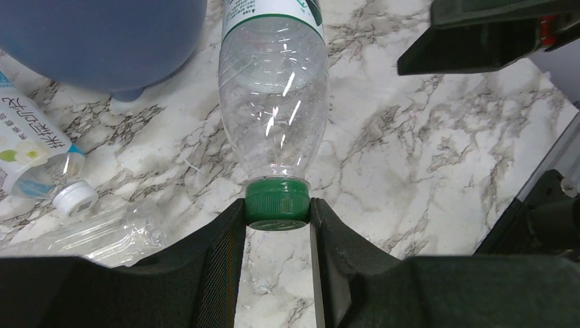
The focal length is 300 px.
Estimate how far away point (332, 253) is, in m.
0.081
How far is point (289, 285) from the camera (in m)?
0.313
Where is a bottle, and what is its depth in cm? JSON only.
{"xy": [272, 54], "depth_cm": 14.3}
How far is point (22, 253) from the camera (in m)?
0.264
